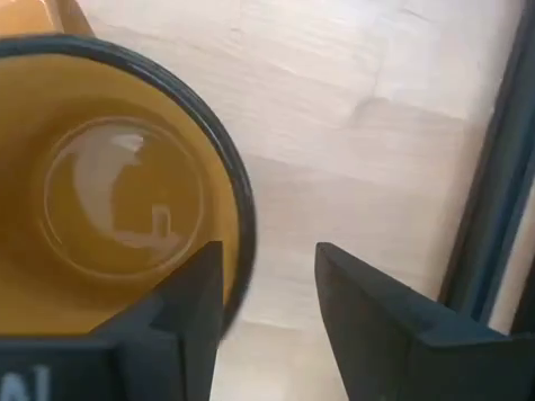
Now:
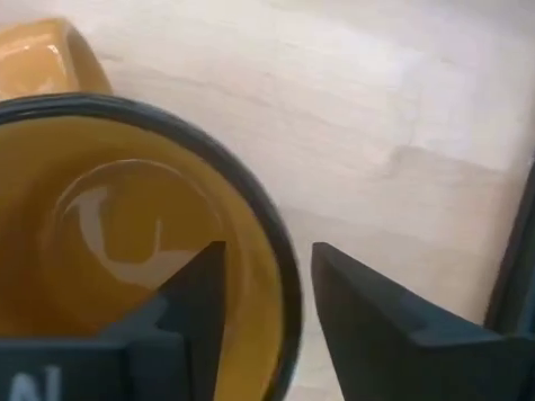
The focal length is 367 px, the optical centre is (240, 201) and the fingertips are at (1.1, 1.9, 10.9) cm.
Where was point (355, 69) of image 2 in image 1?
[319, 23]
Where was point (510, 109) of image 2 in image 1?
[470, 58]
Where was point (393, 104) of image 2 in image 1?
[357, 56]
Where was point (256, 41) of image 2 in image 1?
out of view
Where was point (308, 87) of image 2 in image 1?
[273, 41]
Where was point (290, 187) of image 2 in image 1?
[257, 138]
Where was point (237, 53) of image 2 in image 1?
[204, 10]
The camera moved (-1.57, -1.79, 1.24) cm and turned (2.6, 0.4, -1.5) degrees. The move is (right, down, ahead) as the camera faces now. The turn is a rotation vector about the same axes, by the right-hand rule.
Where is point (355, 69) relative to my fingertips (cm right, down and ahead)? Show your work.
Match in image 1: (319, 23)
Lens distortion: small
With the camera's turn undone = (319, 23) rotated by (-2.6, -0.4, 1.5) degrees = (319, 45)
Parallax in x = 319 - 355 = -36 px
Pixels from centre = 319 - 240 = 79 px
Depth = (focal length · move right - pixels from centre · move ahead) / parallax = (367 · (-1.57) - 79 · 1.24) / (-36) = (-576.19 - 97.96) / (-36) = -674.15 / (-36) = 18.7 cm
Right of the camera = (x - centre x) · depth / focal length = (355 - 240) · 18.7 / 367 = 5.9 cm
Down from the camera = (y - centre y) · depth / focal length = (69 - 201) · 18.7 / 367 = -6.7 cm
From the fingertips = (right, down, depth) - fingertips = (5.9, -6.7, 18.7) - (1.1, 1.9, 10.9) = (4.8, -8.6, 7.8) cm
Between the fingers? no
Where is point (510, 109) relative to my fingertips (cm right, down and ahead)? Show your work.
Match in image 1: (470, 58)
Lens distortion: small
With the camera's turn undone = (470, 58) rotated by (-2.6, -0.4, 1.5) degrees = (466, 83)
Parallax in x = 466 - 510 = -44 px
Pixels from centre = 466 - 240 = 226 px
Depth = (focal length · move right - pixels from centre · move ahead) / parallax = (367 · (-1.57) - 226 · 1.24) / (-44) = (-576.19 - 280.24) / (-44) = -856.43 / (-44) = 19.5 cm
Right of the camera ≈ 14.5 cm
Down from the camera ≈ -4.9 cm
From the fingertips = (right, down, depth) - fingertips = (14.5, -4.9, 19.5) - (1.1, 1.9, 10.9) = (13.4, -6.8, 8.6) cm
Between the fingers? no
